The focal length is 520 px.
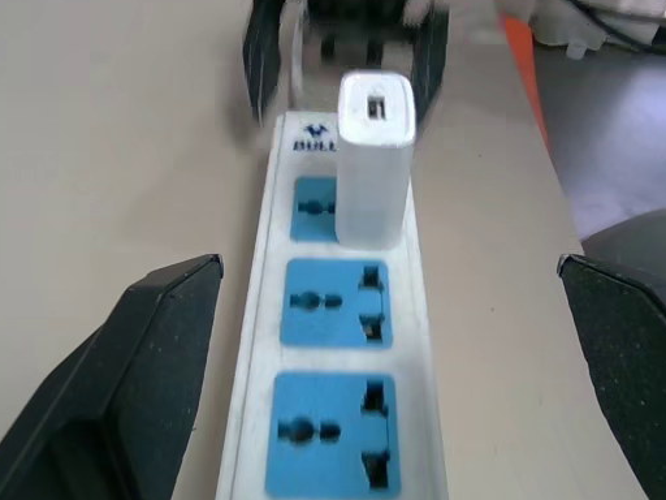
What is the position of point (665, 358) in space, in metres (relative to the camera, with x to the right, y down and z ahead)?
(0.046, 0.015, 0.071)

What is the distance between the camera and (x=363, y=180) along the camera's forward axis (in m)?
0.153

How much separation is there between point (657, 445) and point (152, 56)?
1.024ft

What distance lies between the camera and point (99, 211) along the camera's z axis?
22.6 cm

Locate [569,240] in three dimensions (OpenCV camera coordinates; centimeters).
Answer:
(10.1, -0.4, 22.0)

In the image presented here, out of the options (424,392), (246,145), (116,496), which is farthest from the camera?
(246,145)

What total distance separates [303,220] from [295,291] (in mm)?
30

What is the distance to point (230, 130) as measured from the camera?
0.262 meters

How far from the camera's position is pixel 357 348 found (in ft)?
0.484

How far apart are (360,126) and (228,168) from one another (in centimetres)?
11.3

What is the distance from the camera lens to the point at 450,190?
9.42 inches

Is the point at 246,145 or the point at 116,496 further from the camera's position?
the point at 246,145

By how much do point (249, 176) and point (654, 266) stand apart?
31.9cm

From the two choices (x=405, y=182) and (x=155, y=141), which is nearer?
(x=405, y=182)

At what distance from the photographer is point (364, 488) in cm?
12.3

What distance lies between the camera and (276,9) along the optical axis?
0.246 metres

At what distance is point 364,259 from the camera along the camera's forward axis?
6.64 inches

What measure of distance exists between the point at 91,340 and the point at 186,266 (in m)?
0.024

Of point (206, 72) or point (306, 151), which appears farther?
point (206, 72)

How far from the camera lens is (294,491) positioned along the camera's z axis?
0.122 metres

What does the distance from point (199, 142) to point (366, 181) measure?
133 millimetres

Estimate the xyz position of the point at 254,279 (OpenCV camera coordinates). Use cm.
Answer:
(-2.5, 0.9, 16.4)

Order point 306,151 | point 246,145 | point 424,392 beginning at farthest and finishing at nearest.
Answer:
1. point 246,145
2. point 306,151
3. point 424,392
